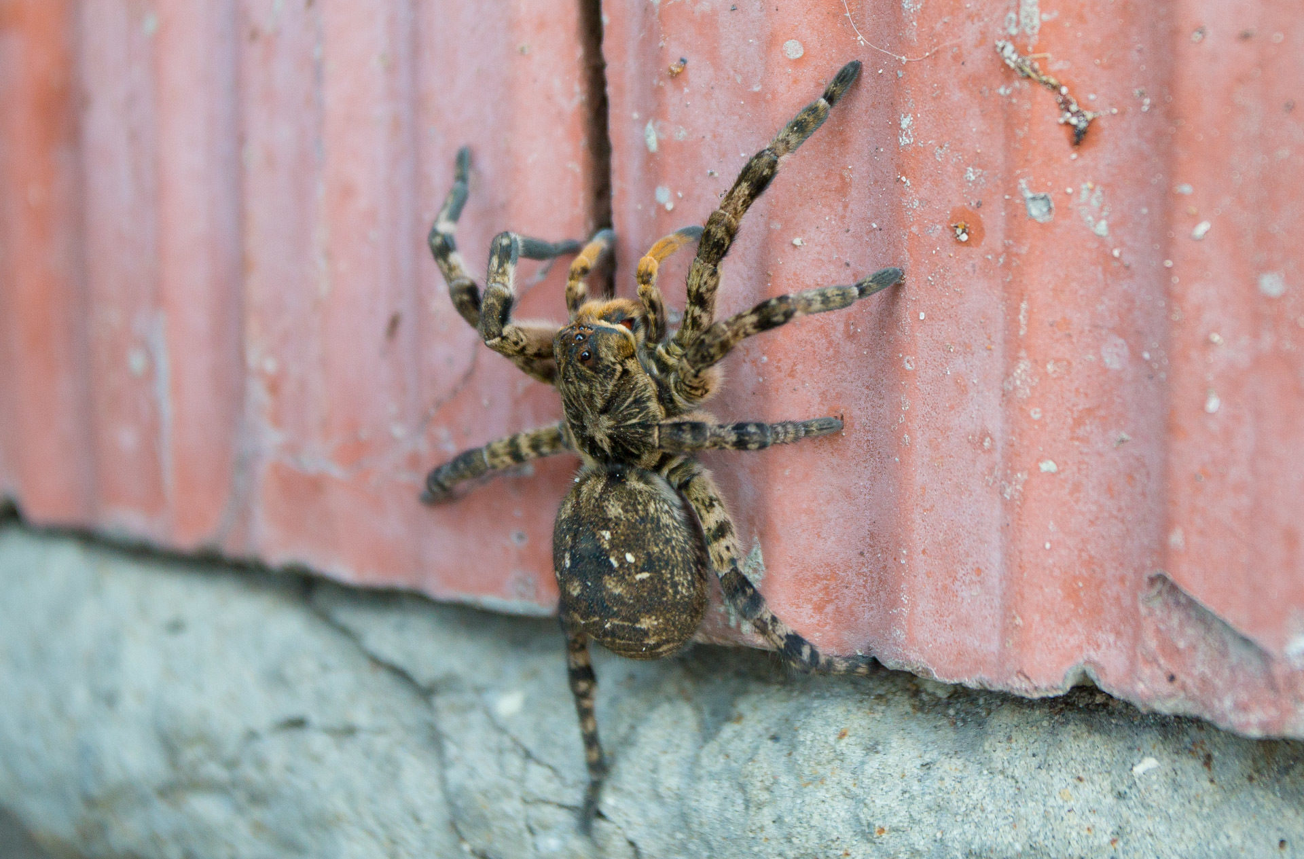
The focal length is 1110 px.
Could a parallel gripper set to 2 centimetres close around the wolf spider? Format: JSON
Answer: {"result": false}
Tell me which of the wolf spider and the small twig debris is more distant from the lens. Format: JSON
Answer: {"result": "wolf spider"}
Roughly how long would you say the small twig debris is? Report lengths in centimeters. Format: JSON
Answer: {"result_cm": 1.1}
